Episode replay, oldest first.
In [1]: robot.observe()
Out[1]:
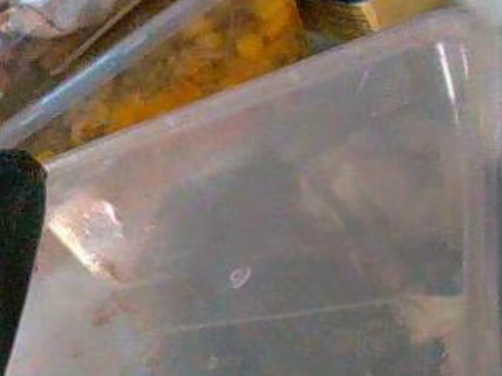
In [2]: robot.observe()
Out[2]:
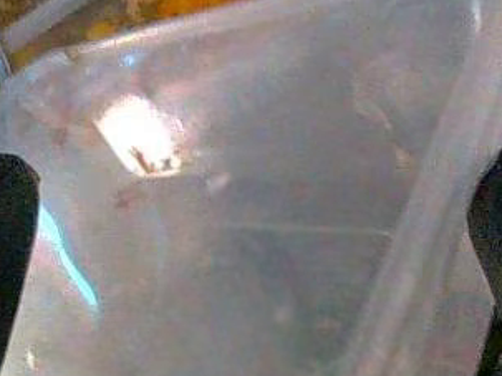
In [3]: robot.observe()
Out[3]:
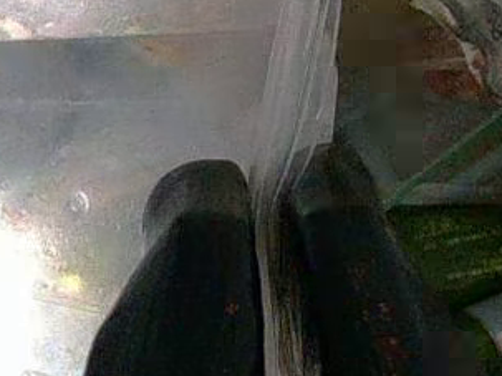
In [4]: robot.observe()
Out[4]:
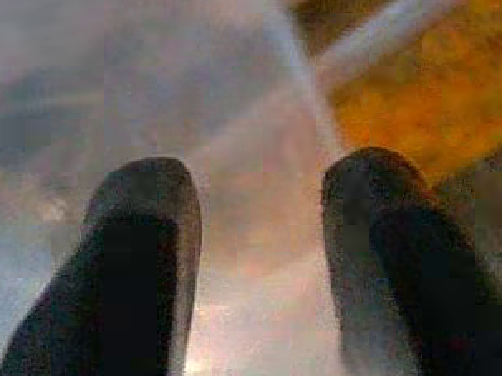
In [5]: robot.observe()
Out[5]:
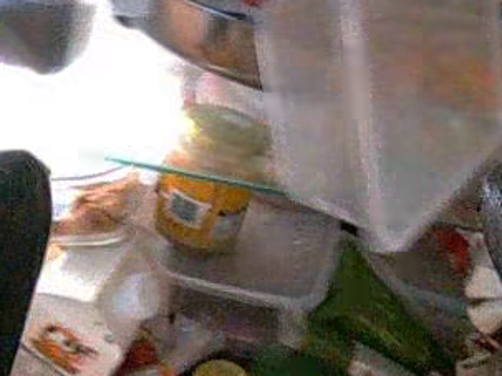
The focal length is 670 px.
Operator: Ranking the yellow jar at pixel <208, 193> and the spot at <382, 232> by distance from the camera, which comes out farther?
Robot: The yellow jar at pixel <208, 193>.
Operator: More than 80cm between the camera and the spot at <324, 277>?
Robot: No.
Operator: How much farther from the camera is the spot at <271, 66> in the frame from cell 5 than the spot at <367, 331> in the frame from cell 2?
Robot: 17cm.
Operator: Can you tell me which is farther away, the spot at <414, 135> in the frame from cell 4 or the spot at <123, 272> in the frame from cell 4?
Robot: The spot at <414, 135> in the frame from cell 4.
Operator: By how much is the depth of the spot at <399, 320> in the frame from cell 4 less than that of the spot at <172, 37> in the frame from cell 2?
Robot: 14cm.
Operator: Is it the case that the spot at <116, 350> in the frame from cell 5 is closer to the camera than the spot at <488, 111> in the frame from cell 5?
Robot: No.
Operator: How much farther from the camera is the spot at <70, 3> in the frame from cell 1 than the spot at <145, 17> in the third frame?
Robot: 7cm.
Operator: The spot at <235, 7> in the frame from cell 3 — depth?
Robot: 13cm.
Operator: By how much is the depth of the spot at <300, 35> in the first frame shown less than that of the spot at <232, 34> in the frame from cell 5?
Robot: 7cm.
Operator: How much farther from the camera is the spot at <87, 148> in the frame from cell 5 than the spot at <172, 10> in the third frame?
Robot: 27cm.
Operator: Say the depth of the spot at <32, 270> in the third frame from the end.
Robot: 14cm.
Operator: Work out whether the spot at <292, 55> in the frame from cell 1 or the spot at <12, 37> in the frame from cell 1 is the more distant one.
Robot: The spot at <292, 55> in the frame from cell 1.
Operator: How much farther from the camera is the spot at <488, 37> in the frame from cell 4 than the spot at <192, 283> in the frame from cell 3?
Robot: 8cm.
